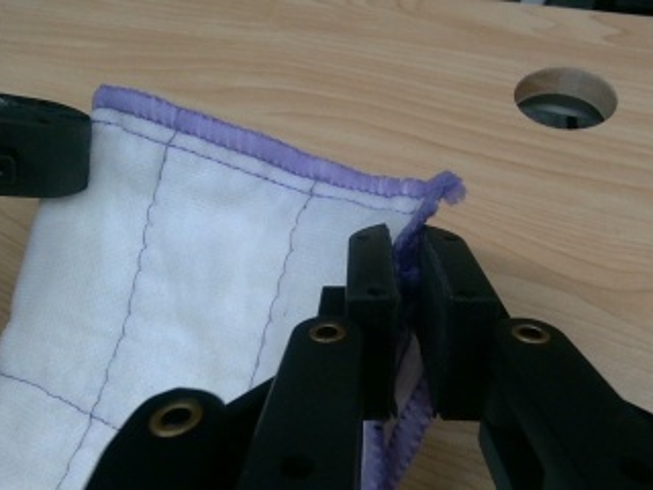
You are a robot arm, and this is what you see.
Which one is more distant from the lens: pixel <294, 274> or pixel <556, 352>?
Pixel <294, 274>
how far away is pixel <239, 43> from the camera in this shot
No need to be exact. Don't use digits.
Three hundred millimetres
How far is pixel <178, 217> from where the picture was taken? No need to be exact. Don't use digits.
One hundred twenty-three millimetres
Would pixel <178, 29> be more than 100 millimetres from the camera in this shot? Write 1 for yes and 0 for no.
1
